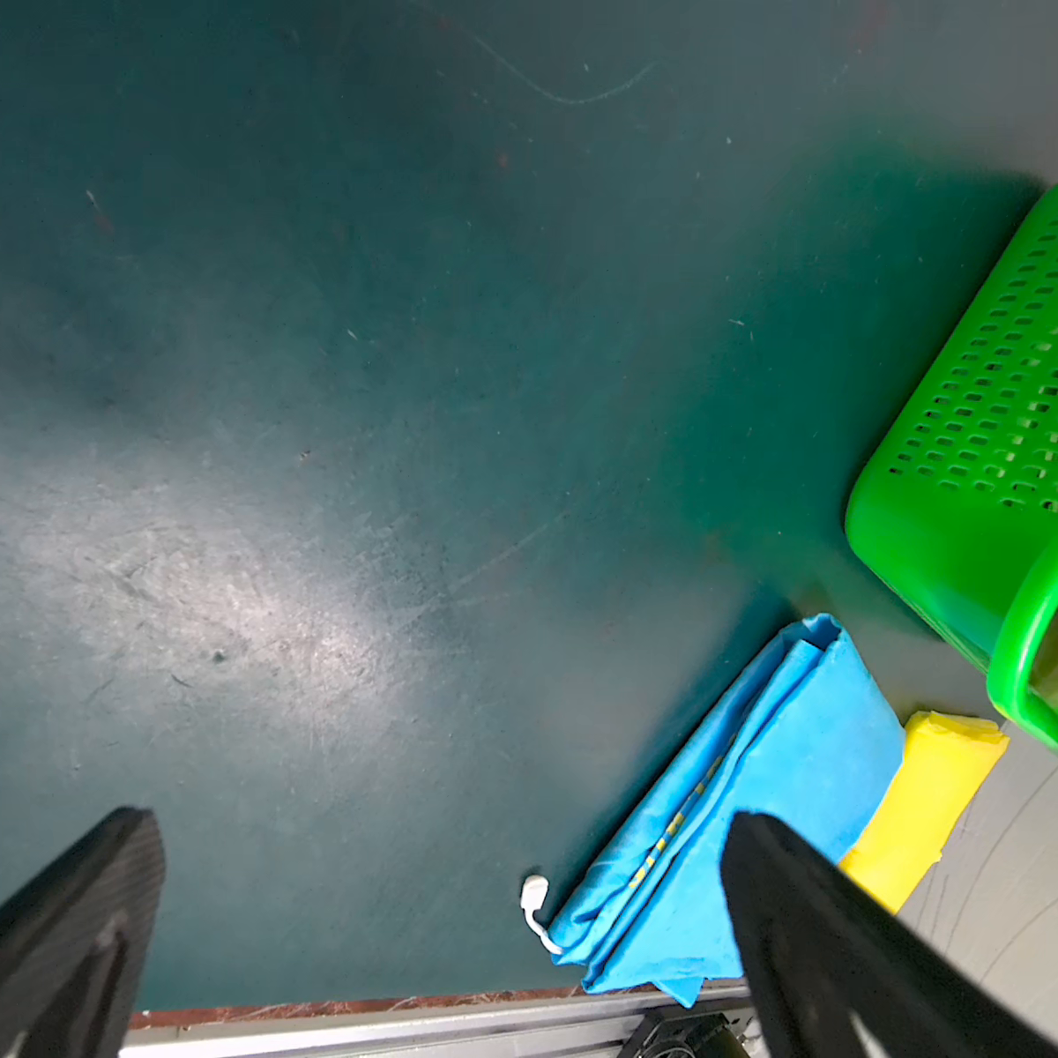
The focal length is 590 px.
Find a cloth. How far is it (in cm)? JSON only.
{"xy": [797, 747], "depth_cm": 33.4}
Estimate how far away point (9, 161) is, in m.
0.12
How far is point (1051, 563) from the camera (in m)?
0.21
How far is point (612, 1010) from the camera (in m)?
0.42
